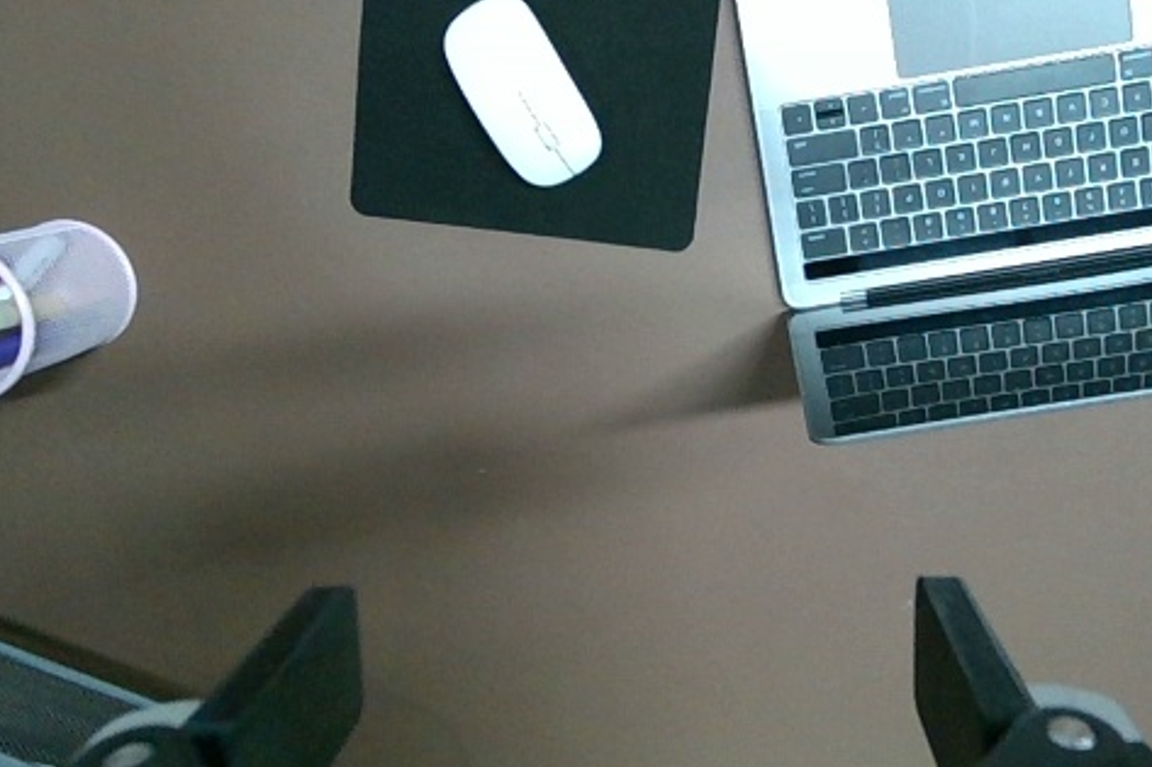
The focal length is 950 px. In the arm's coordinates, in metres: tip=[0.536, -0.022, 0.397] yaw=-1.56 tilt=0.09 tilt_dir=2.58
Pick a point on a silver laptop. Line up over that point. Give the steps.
Silver laptop: at (1011, 91)
Where the gripper would land: (716, 243)
Error right in the image ≈ 0.169 m
Error up in the image ≈ 0.084 m
Image right, in the arm's axes = (cos(yaw), sin(yaw)) = (cos(-1.56), sin(-1.56)) = (0.011, -1.000)
Image up, in the arm's axes = (-sin(yaw), cos(yaw)) = (1.000, 0.011)
Move = error right × image right + error up × image up = 0.169 × (0.011, -1.000) + 0.084 × (1.000, 0.011) = (0.086, -0.168) m
Target = tip + move = (0.536, -0.022) + (0.086, -0.168) = (0.622, -0.190) m
Distance to move = √(0.086² + (-0.168)²) = 0.189 m
Lined up to begin with (within 0.02 m)? 0.189 ≥ 0.02, so no
